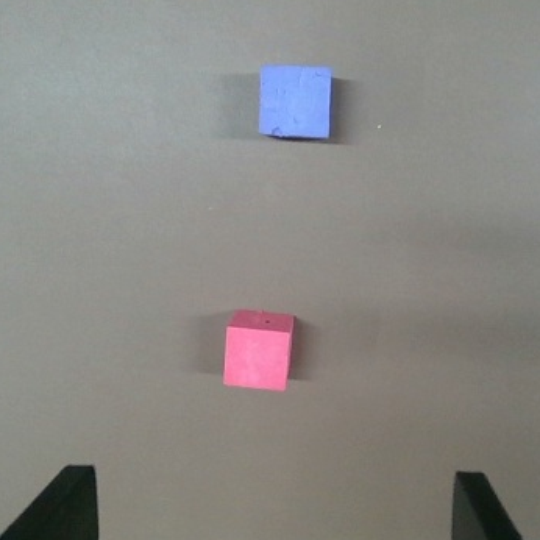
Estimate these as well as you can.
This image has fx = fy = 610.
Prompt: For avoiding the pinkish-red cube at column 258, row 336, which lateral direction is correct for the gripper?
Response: right

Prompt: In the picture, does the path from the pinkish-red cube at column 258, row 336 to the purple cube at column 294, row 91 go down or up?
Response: up

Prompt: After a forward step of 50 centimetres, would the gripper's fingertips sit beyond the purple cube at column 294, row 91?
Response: yep

